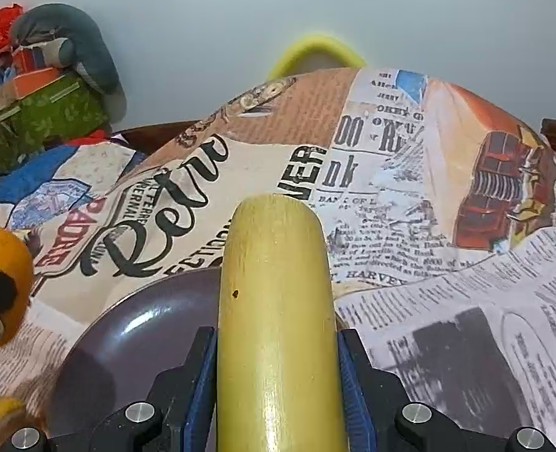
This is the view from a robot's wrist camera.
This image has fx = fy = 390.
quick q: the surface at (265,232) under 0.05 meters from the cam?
no

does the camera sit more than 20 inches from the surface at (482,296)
no

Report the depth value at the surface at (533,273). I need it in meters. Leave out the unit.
0.255

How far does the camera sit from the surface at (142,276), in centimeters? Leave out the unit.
31.2

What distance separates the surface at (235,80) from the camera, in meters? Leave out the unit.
1.456

